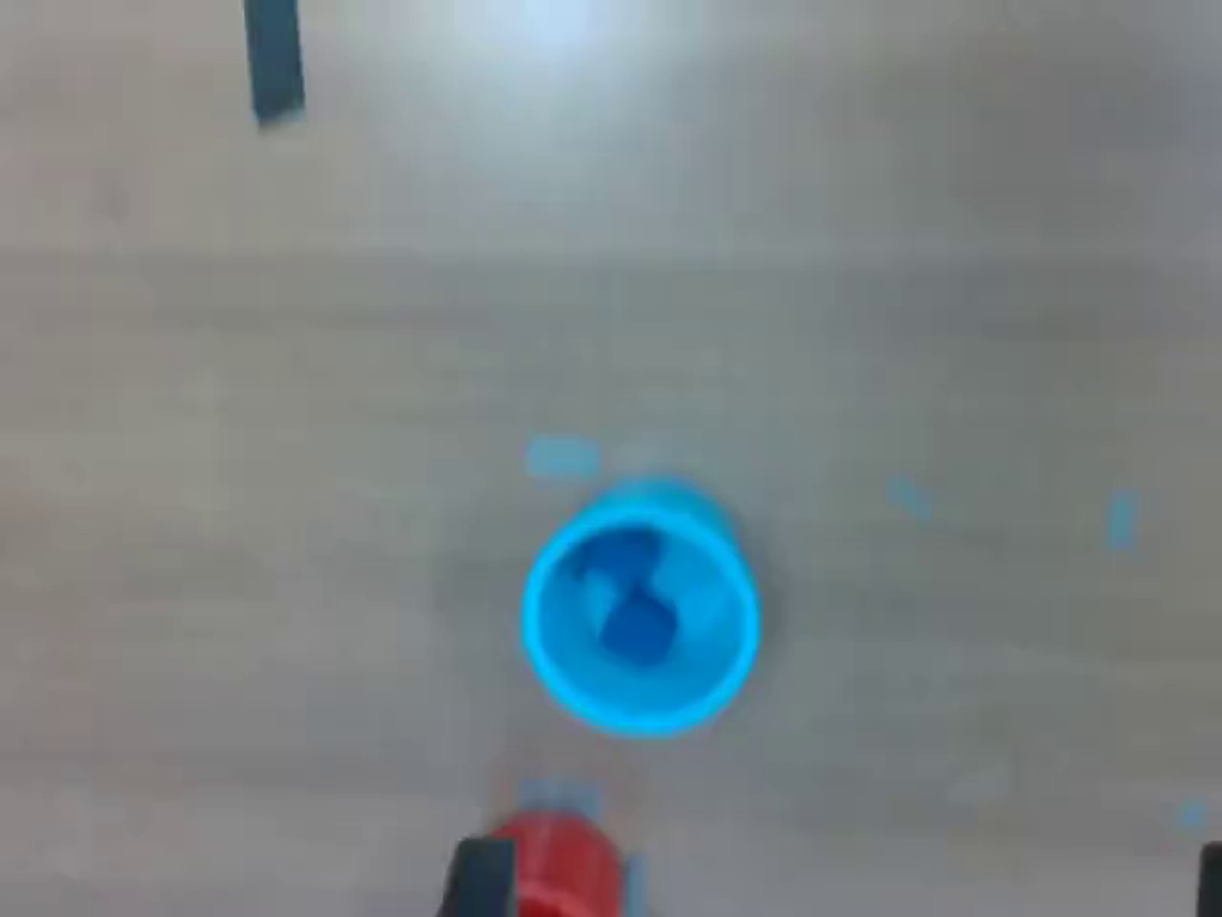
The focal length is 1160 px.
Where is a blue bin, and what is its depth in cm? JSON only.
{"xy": [642, 658], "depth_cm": 53.6}
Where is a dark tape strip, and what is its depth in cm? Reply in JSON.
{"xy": [273, 33], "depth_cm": 50.2}
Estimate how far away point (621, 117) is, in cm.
49.7
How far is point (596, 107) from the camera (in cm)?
49.7
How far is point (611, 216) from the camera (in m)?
0.510
